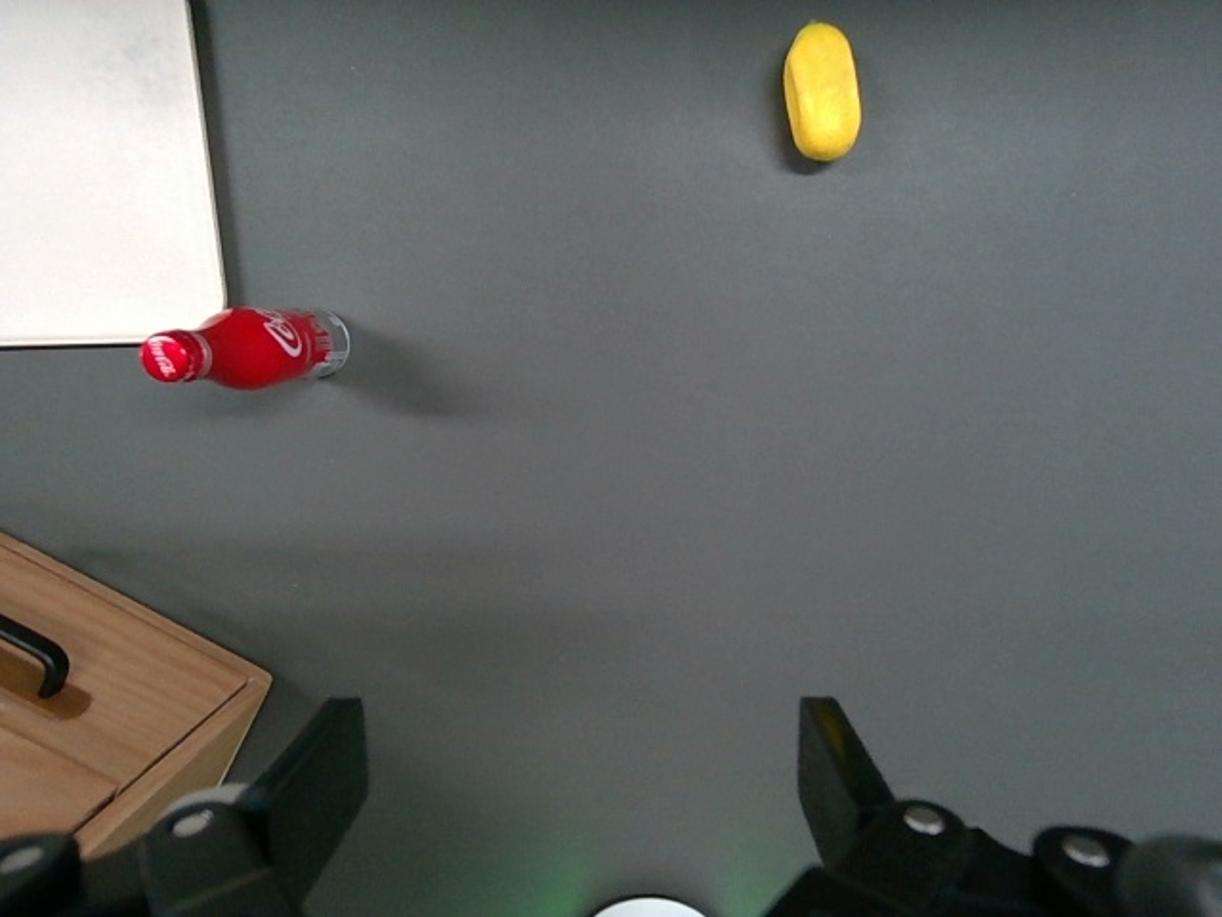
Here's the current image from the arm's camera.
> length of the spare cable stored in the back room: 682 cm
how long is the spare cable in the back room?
the spare cable is 682 cm long.
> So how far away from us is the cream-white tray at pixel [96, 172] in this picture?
Maybe 543 millimetres.
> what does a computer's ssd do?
stores files and programs
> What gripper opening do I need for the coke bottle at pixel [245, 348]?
It measures about 52 millimetres.
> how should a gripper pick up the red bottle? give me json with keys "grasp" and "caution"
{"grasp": "close the jaws around the middle of the body", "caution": "squeeze gently and keep it clear of the white panel next to it"}
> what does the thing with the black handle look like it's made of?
it looks like it's made of light brown wood, or something with a wood-grain finish.
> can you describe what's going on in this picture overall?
a black gripper is held open over a plain grey surface, with nothing between its jaws. a red coca-cola bottle and a smooth yellow object sit out on the surface, while a flat white panel and a wooden piece with a black handle are on the left side.
